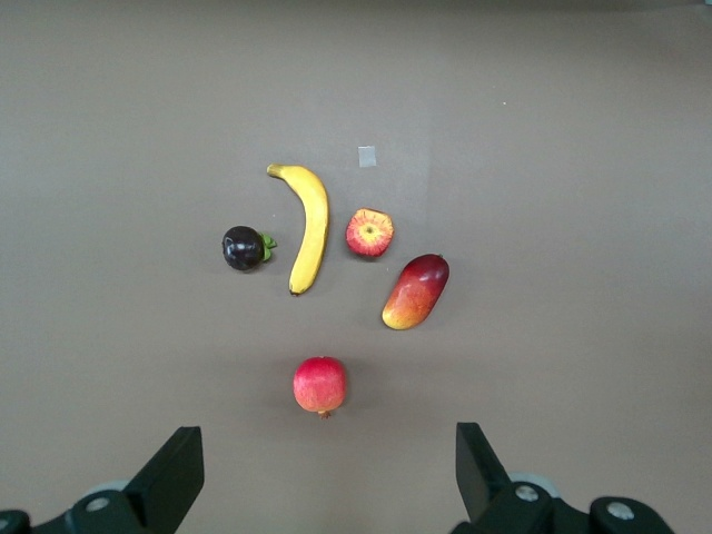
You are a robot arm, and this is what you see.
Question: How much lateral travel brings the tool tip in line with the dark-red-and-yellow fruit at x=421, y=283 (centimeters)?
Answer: right 9.4

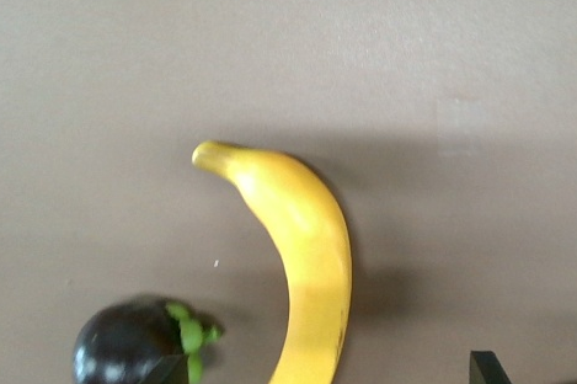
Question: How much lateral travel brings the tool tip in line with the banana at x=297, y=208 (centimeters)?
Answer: left 2.3

